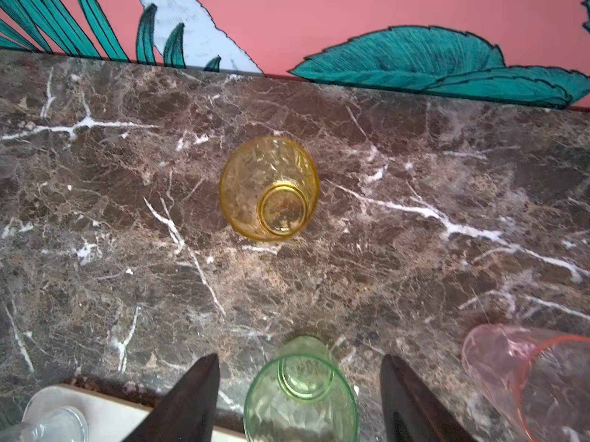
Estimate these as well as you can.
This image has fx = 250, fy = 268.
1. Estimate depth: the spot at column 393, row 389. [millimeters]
81 millimeters.
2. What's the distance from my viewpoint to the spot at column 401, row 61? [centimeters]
27.9 centimeters.
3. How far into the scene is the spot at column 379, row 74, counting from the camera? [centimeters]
30.1 centimeters.
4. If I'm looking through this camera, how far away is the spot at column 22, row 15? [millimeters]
313 millimeters.
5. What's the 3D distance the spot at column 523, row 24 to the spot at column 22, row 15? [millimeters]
547 millimeters.
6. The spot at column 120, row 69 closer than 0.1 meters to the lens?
No.
